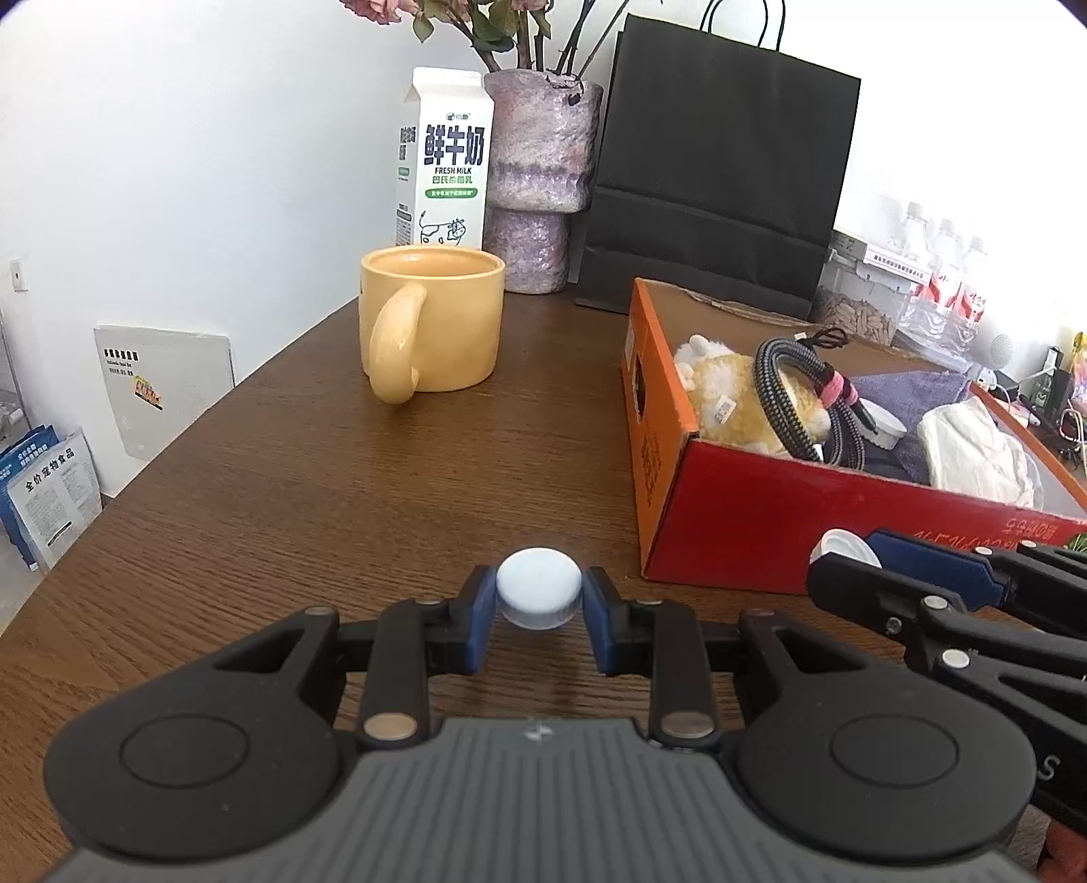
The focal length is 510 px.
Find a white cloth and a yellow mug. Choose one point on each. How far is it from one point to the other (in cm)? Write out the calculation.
White cloth: pixel (971, 458), depth ≈ 22.1 cm
Yellow mug: pixel (428, 301), depth ≈ 27.6 cm
Offset in the image plane ≈ 33.3 cm
Depth offset = 27.6 - 22.1 = 5.5 cm
Straight-line distance = sqrt(offset in the image plane^2 + depth offset^2) = sqrt(33.3^2 + 5.5^2) = 33.8 cm
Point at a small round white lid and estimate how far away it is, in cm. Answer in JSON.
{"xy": [537, 581], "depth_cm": 14.7}
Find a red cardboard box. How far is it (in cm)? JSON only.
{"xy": [722, 516], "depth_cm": 17.9}
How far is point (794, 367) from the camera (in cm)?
24.9
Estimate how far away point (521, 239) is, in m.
0.491
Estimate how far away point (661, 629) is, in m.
0.090
